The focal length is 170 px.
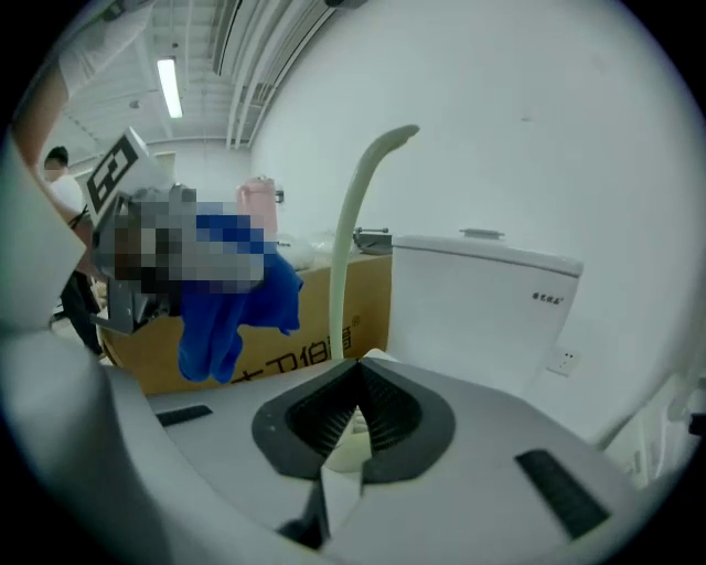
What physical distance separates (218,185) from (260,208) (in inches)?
137.22

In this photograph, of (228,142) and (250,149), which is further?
(250,149)

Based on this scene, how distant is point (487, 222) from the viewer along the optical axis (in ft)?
1.200

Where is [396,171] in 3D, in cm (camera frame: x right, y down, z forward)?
(15.2, -39.3, 54.4)

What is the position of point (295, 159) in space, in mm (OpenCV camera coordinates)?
(-488, -959, 1133)

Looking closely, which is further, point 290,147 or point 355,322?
point 290,147

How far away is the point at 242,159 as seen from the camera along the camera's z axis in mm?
2556

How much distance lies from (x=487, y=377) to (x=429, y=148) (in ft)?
2.116

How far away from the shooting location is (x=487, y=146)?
305mm

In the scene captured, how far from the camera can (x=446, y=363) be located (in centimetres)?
31.7

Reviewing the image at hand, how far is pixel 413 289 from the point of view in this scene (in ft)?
1.160

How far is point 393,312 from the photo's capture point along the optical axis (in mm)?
415

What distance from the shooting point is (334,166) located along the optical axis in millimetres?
792

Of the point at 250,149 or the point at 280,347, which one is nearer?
the point at 280,347

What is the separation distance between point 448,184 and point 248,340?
0.656 meters

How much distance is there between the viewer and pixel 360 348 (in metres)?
0.538

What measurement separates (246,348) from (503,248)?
0.500 meters
